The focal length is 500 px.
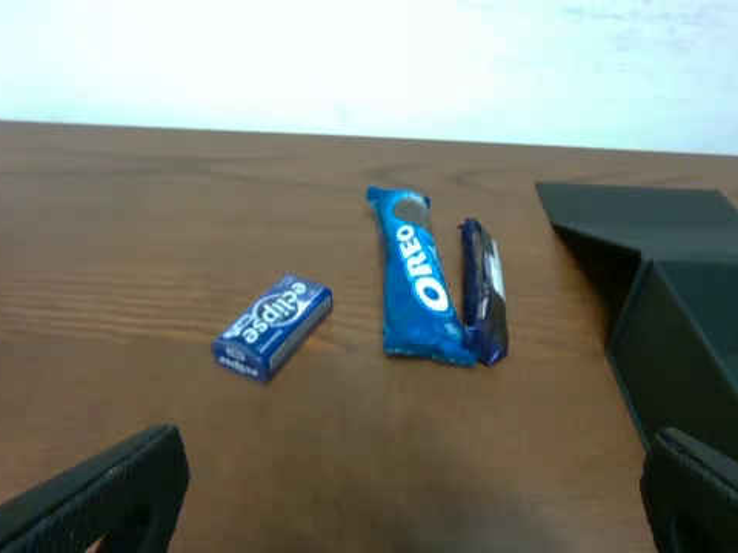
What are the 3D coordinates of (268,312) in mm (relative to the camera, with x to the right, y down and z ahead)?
(-63, 23, 323)

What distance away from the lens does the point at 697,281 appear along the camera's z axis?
276 mm

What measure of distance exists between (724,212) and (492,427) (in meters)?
0.371

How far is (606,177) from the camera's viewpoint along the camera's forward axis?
1.732 feet

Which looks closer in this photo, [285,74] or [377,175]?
[377,175]

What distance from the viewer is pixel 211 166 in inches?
21.19

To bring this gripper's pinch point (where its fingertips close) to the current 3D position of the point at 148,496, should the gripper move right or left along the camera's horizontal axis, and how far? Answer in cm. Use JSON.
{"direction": "left", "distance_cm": 4.4}

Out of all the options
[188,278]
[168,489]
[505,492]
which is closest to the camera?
[168,489]

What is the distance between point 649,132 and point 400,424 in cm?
53.3

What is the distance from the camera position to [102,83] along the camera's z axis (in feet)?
2.023

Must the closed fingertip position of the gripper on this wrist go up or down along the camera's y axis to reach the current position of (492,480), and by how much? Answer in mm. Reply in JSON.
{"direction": "down", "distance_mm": 72}

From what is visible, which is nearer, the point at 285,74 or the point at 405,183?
the point at 405,183

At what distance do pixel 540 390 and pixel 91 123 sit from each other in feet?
2.034

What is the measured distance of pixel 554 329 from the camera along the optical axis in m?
0.341

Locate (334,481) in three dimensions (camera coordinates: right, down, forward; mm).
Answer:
(-17, 105, 257)

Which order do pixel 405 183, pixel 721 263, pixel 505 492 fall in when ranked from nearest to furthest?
pixel 505 492, pixel 721 263, pixel 405 183

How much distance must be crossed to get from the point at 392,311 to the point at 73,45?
533 millimetres

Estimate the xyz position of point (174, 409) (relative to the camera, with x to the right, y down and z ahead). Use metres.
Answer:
(-0.110, 0.076, 0.294)

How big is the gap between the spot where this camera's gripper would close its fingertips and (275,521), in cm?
17.6

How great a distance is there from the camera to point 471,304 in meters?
0.326

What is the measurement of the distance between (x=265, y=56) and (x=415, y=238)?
1.178ft

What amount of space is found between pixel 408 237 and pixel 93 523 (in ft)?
0.976

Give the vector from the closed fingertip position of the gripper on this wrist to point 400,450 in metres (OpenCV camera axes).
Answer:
(0.010, 0.060, 0.174)

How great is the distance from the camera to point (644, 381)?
0.278 meters

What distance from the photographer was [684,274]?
27.4cm

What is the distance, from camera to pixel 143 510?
0.283 ft

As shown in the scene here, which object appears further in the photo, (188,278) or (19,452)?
(188,278)
